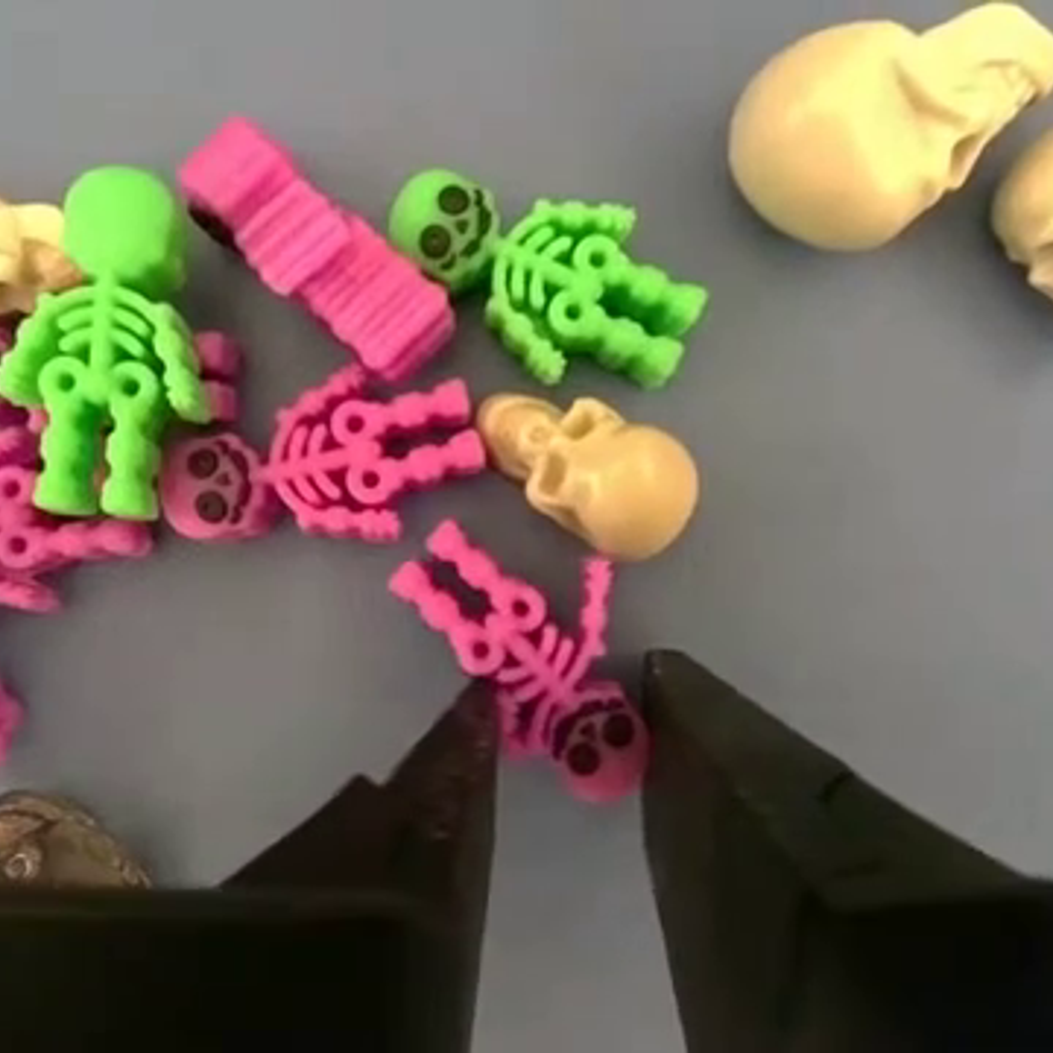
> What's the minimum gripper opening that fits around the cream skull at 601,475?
approximately 0.5 inches
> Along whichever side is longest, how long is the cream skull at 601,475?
approximately 1.0 inches
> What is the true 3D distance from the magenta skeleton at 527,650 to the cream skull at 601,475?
approximately 0.8 inches
